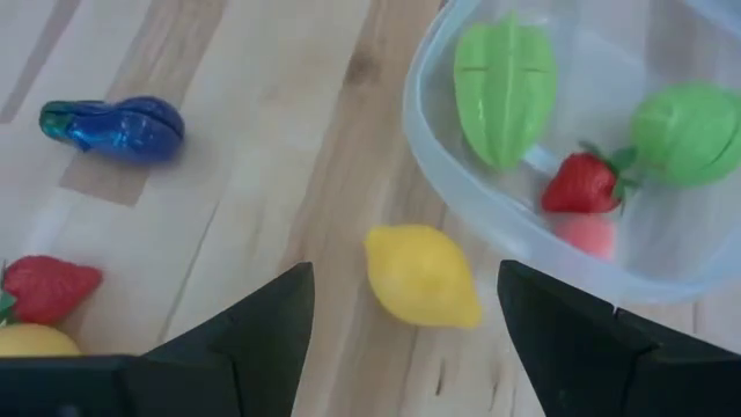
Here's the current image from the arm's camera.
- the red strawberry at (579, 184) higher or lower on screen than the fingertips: higher
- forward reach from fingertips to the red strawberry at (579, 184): 7.5 centimeters
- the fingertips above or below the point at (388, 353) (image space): above
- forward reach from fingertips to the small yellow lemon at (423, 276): 4.6 centimeters
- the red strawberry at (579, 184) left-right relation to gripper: right
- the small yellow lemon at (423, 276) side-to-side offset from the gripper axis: 1.1 centimeters to the right
